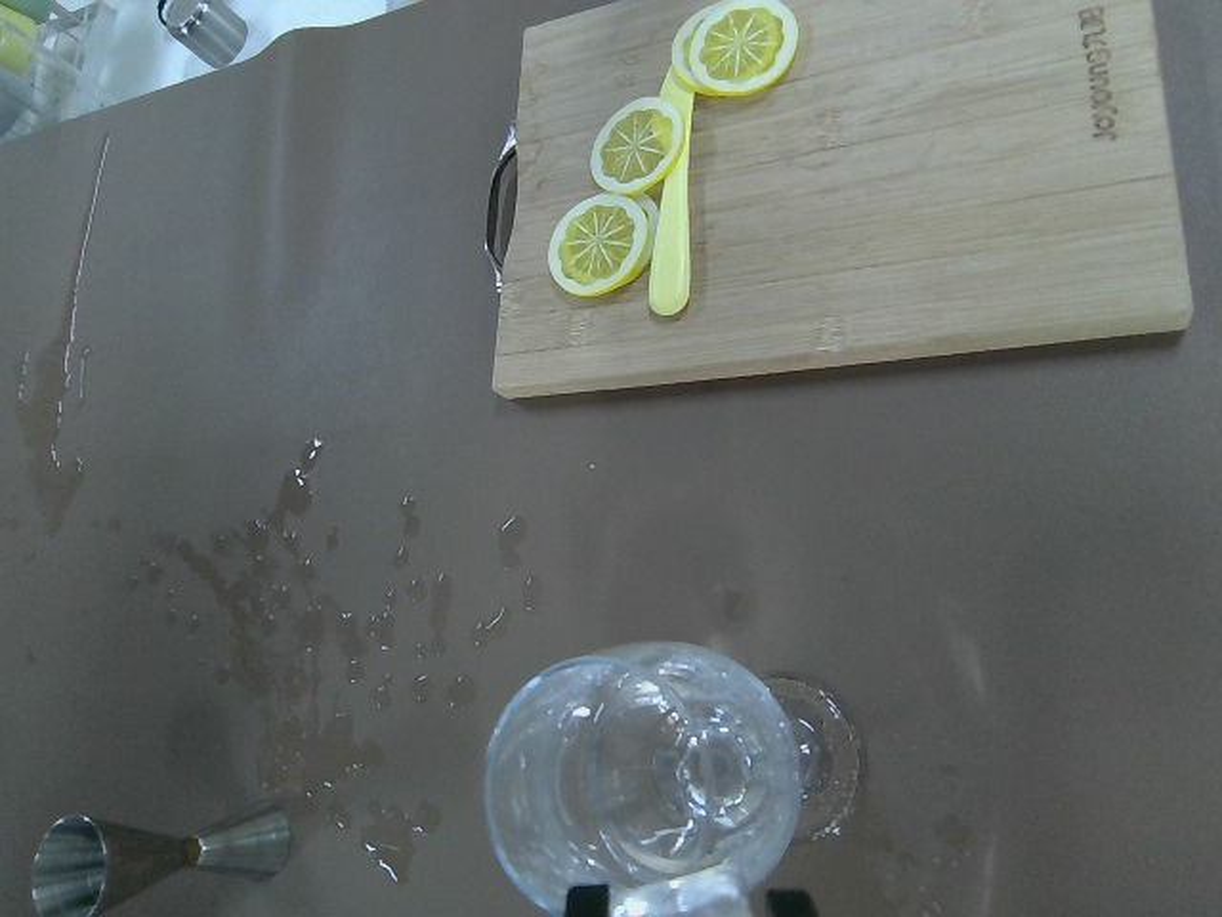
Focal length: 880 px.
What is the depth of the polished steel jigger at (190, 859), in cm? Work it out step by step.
Real span ≈ 12.3 cm
Edges: (33, 868), (287, 855)
Span in pixels = √((287 − 33)² + (868 − 855)²) = 254 px
Depth = focal length × real span / span in pixels = 880 × 12.3 / 254 = 42.6 cm
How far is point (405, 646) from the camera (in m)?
0.486
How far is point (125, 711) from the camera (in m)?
0.563
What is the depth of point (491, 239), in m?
0.534
